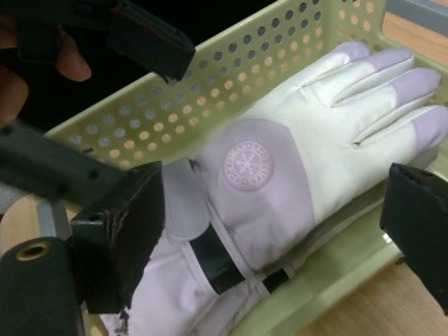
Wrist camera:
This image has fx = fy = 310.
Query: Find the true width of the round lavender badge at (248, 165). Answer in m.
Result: roughly 0.028 meters
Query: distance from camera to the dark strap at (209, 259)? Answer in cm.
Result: roughly 15.8 centimeters
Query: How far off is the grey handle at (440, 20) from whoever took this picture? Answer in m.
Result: roughly 0.205 meters
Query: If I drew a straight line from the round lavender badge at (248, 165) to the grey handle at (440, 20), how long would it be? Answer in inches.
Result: roughly 6.5 inches
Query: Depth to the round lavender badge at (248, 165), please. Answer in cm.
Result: roughly 17.9 centimeters
